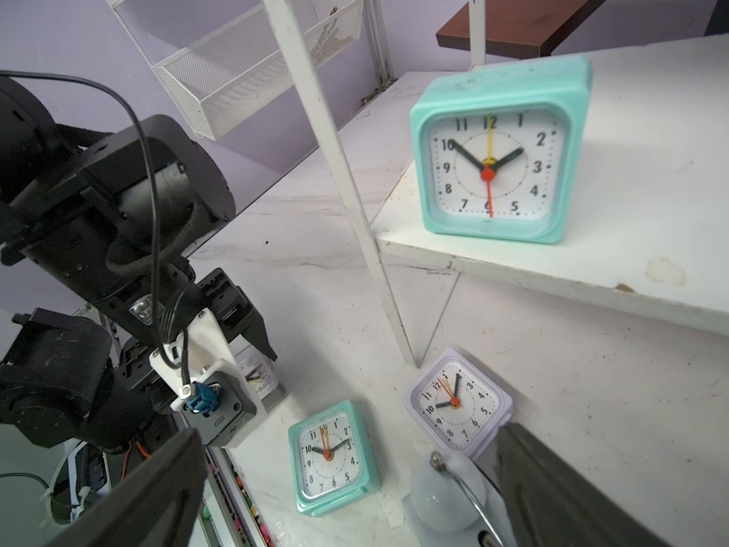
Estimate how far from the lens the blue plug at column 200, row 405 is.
About 18.7 centimetres.

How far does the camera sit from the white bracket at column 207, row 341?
About 22.2 centimetres.

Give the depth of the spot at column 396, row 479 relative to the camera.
About 24.6 centimetres.

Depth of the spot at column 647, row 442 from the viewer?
About 22.1 centimetres.

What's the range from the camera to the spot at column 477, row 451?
About 22.4 centimetres.

